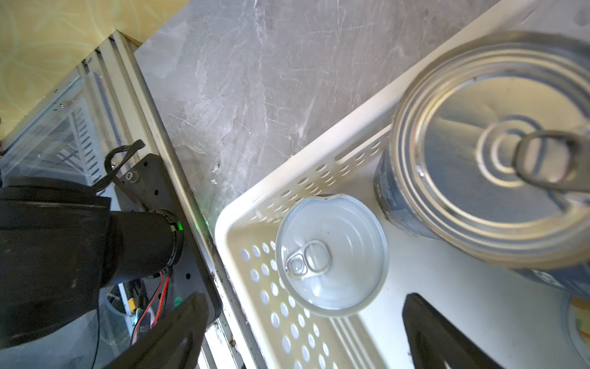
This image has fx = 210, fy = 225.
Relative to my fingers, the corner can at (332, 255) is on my right.
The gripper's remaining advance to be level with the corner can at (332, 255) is 4.3 centimeters.
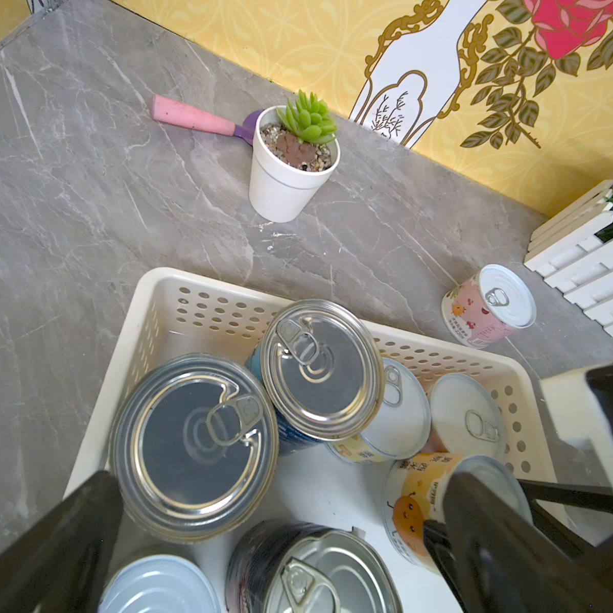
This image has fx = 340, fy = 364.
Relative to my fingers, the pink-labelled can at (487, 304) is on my right.
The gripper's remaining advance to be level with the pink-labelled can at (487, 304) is 26.4 centimeters.
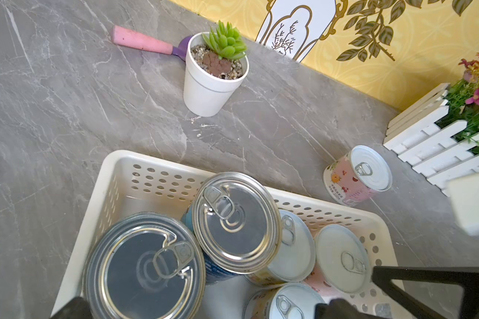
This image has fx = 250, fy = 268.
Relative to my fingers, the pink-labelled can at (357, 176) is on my right.
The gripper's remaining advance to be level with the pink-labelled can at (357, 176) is 26.2 centimeters.
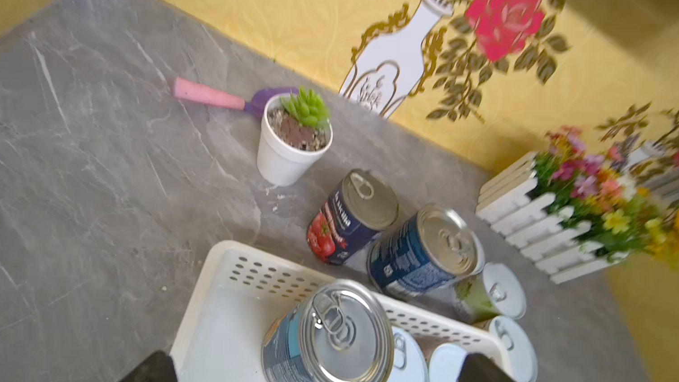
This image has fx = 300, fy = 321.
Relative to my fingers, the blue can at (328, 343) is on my right.
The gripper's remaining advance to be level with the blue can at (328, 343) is 9.9 centimeters.
